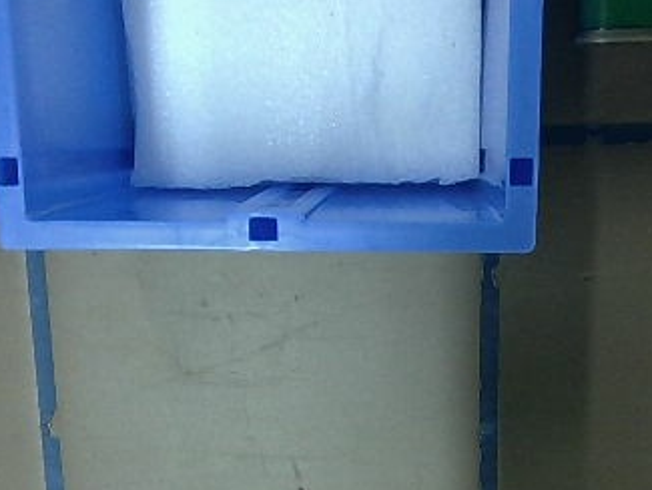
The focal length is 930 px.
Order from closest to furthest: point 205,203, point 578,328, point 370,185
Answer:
point 205,203
point 370,185
point 578,328

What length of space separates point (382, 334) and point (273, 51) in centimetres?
15.5

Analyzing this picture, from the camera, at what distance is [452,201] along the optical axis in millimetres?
419

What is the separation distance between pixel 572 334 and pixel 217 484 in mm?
211

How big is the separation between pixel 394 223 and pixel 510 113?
58 millimetres

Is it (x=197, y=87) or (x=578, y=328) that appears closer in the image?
(x=197, y=87)

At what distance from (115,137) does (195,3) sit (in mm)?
73

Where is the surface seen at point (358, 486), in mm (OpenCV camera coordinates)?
(17, 133, 504)

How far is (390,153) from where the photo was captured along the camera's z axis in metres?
0.447

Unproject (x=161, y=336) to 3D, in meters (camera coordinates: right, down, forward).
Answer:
(-0.088, 0.049, 0.502)

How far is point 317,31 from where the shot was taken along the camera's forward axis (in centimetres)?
44.3

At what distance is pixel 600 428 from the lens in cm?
48.8

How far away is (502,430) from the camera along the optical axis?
1.617 feet

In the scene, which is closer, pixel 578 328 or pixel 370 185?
pixel 370 185

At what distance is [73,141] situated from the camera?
404 mm

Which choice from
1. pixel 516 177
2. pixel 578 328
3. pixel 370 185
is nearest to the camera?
pixel 516 177

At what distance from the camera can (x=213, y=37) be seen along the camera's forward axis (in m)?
0.447

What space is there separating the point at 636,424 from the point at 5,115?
1.131 feet

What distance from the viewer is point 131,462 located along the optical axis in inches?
20.20

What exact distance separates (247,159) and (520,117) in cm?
15.8

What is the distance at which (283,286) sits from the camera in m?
0.493

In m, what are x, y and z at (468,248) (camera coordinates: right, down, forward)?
(0.052, 0.001, 0.341)

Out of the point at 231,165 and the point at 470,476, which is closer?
the point at 231,165
